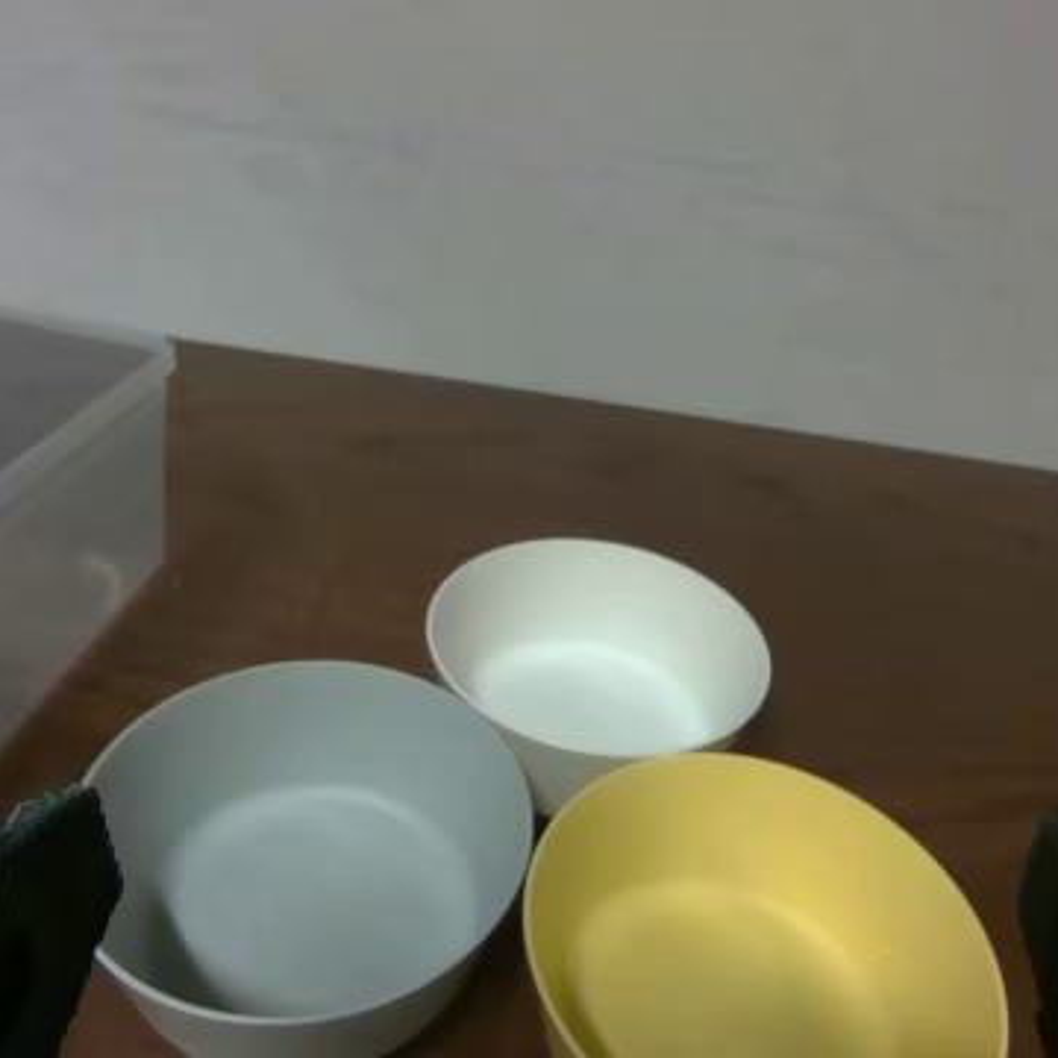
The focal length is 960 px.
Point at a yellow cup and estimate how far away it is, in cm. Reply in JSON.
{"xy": [747, 924], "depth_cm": 29.3}
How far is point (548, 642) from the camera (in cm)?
38.9
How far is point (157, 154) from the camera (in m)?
0.56
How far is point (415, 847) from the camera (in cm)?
30.3
